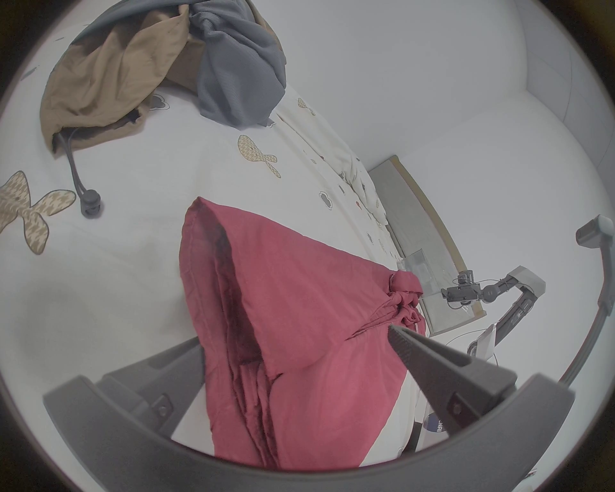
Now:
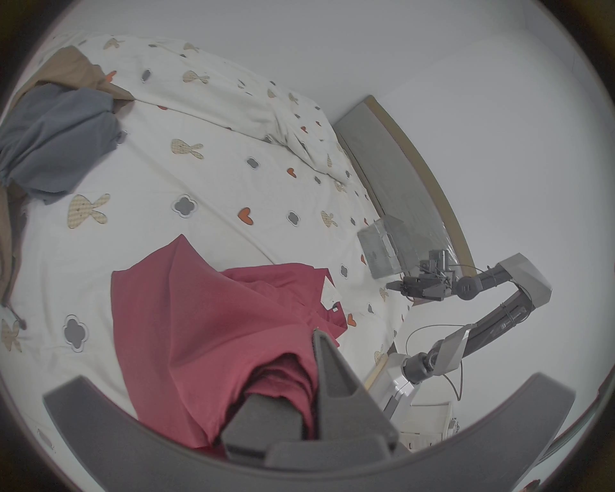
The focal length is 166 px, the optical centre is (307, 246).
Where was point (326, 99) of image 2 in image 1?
[362, 153]
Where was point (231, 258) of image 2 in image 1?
[356, 249]
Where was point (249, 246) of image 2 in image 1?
[361, 246]
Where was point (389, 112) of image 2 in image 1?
[408, 171]
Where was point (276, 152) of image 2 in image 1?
[347, 187]
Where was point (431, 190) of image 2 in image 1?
[444, 236]
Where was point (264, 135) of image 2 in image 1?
[340, 171]
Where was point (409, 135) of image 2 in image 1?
[424, 191]
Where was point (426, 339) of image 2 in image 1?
hidden
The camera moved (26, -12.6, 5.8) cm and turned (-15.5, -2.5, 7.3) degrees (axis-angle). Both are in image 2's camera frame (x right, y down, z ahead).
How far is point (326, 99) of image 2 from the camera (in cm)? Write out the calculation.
Match in image 1: (362, 153)
Lens distortion: too large to triangulate
Estimated depth ≈ 93.0 cm
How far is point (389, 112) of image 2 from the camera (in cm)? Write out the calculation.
Match in image 1: (408, 171)
Lens distortion: too large to triangulate
Estimated depth ≈ 100.7 cm
